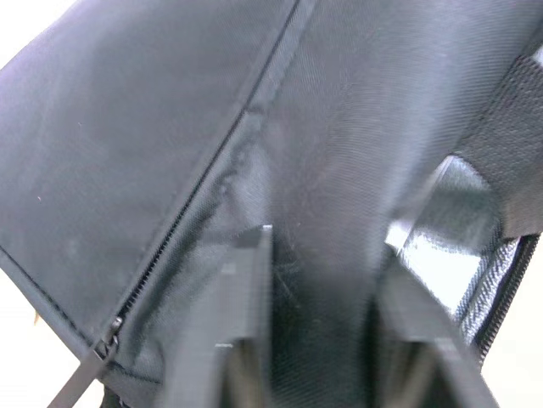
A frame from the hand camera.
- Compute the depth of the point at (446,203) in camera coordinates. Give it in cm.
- 9 cm
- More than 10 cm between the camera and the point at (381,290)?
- No
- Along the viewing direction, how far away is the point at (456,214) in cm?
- 9 cm
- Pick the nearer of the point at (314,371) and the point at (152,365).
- The point at (314,371)
